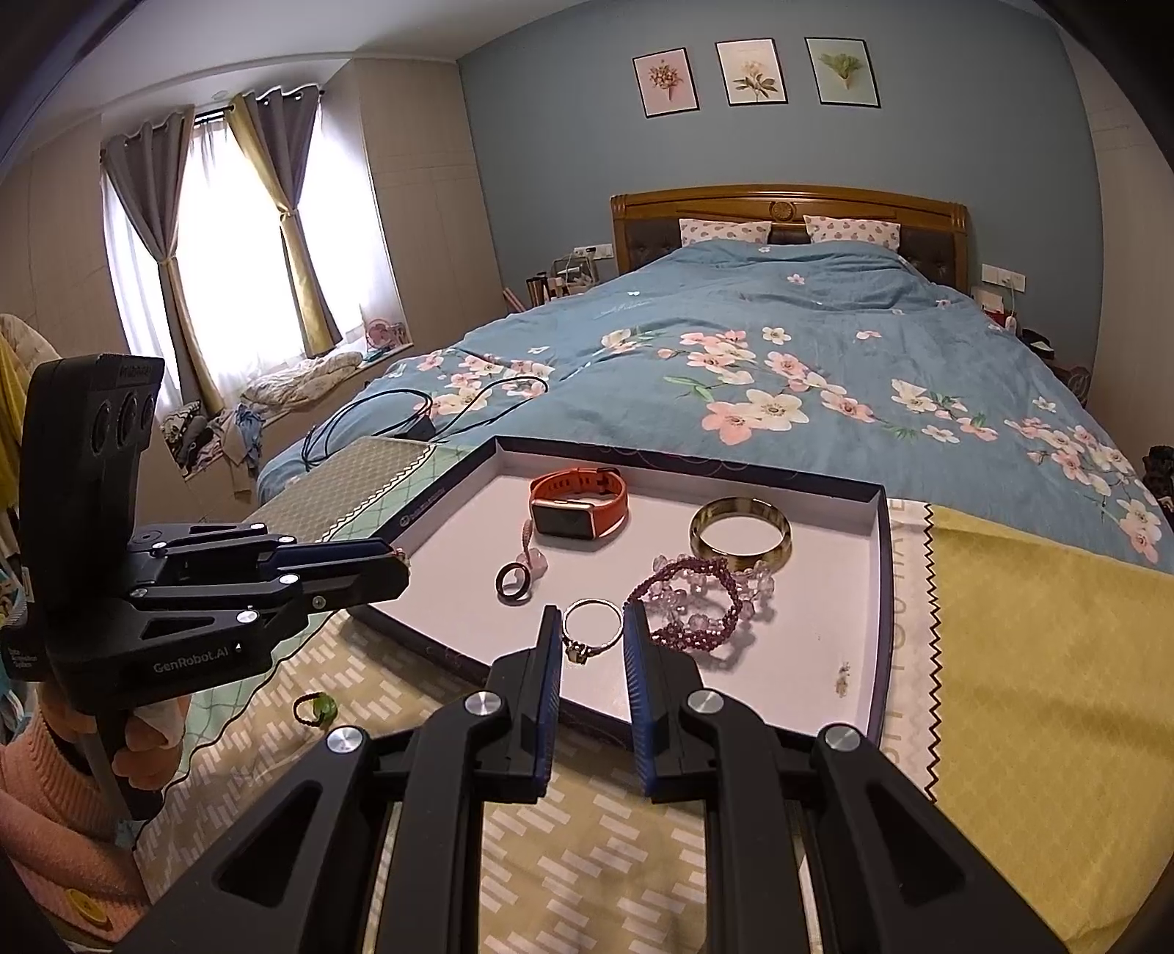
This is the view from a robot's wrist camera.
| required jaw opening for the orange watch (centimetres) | 6.2 |
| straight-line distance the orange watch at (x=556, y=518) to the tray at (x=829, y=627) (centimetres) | 17.2 |
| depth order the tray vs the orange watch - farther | orange watch |
